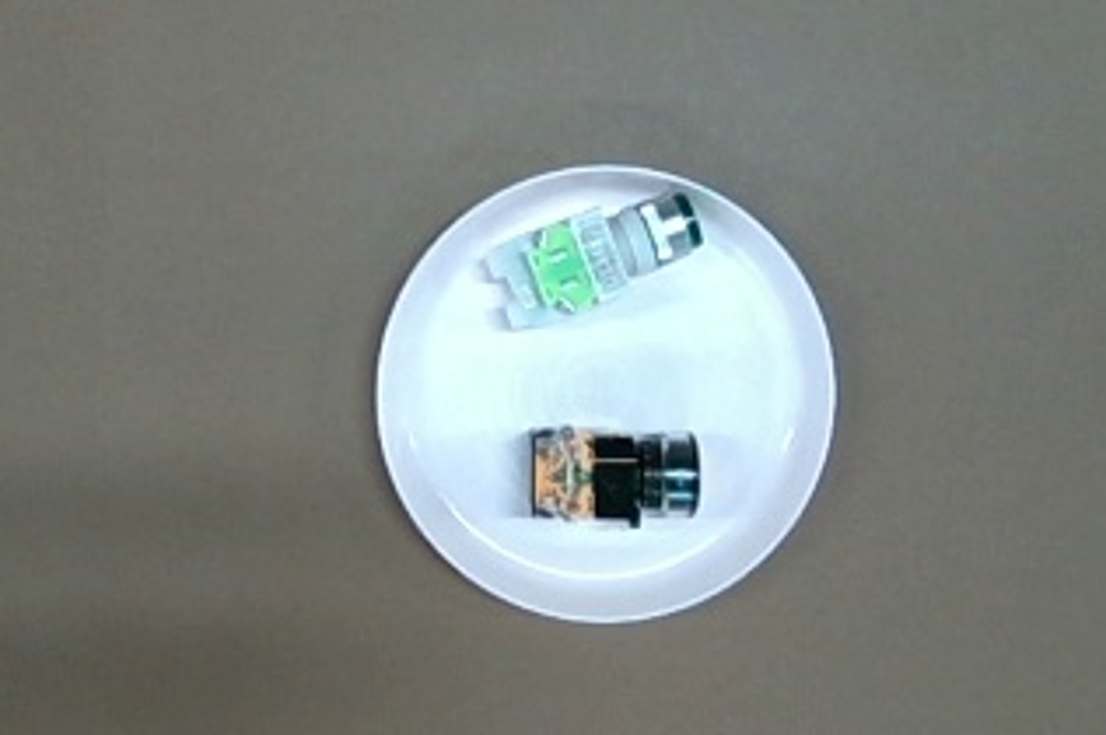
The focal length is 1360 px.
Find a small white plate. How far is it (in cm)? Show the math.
Pixel: (712, 348)
Endpoints: (379, 393), (834, 393)
Size in the image = 834 - 379 = 455 px
Actual size ~ 18.4 cm
Distance = focal length * actual size / size in the image = 1360 * 18.4 / 455 = 55.0 cm
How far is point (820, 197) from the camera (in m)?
0.555
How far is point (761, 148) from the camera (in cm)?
55.5
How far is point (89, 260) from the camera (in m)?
0.559
